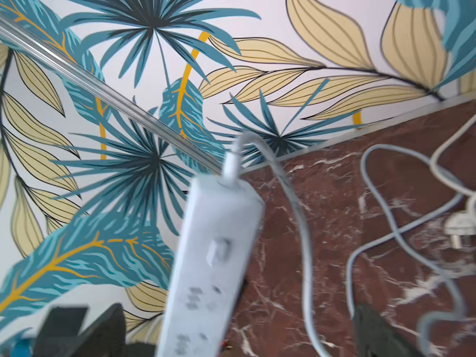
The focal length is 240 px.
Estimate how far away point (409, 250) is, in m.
0.39
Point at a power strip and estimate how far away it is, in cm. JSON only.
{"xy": [225, 209], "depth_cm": 13.9}
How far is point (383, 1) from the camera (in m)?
0.37
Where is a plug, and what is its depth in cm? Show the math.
Location: (460, 227)
Edges: (450, 215), (469, 243)
Size in the image = sqrt((469 - 450)**2 + (243 - 215)**2) = 34 px
True size ~ 4.7 cm
Depth = focal length * true size / size in the image = 240 * 4.7 / 34 = 33.2 cm
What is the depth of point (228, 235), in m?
0.15
